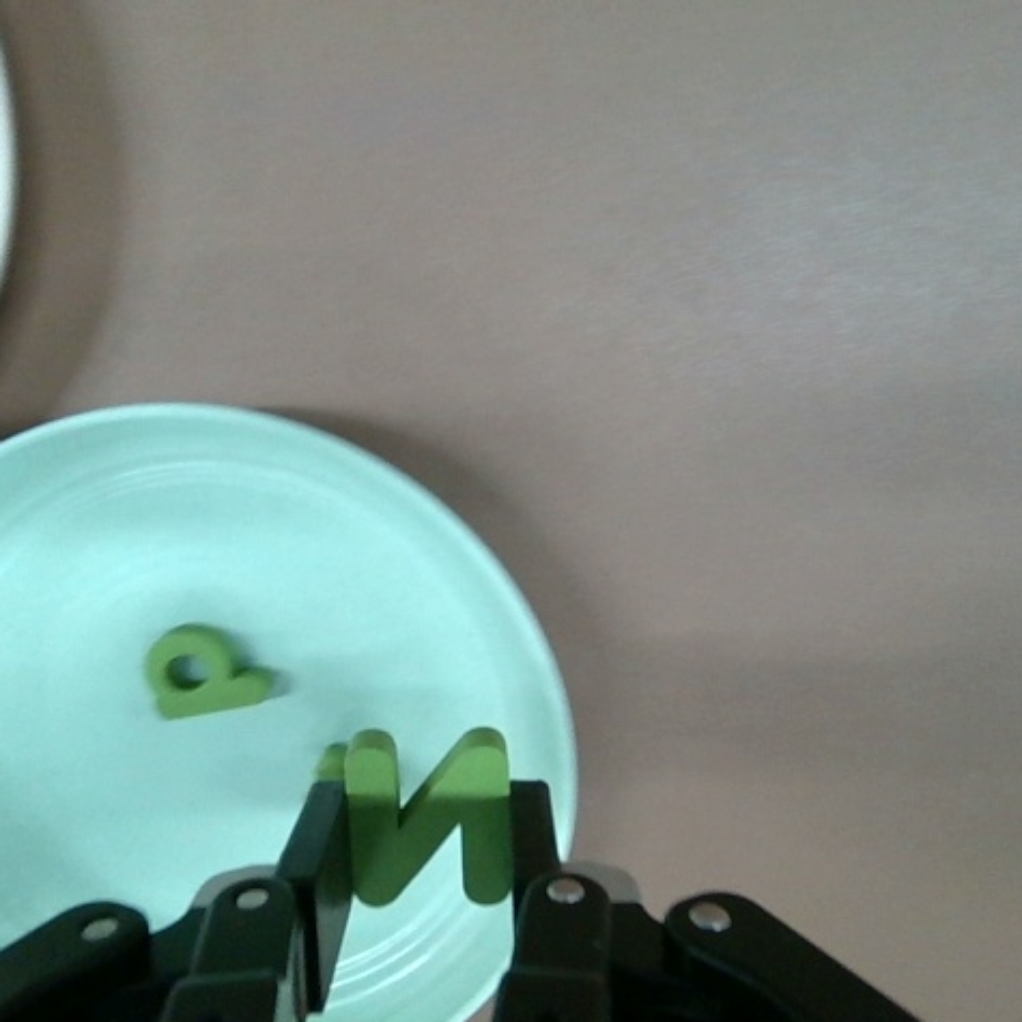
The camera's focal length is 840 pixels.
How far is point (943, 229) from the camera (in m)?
0.216
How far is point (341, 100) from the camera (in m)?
0.213
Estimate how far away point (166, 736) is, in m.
0.240
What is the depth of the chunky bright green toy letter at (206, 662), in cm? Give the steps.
Actual size ≈ 2.4 cm
Opposite edges: (199, 624), (215, 711)
Size in pixels = √((215 - 199)² + (711 - 624)²) = 88 px
Depth = focal length · actual size / size in pixels = 840 · 2.4 / 88 = 22.9 cm
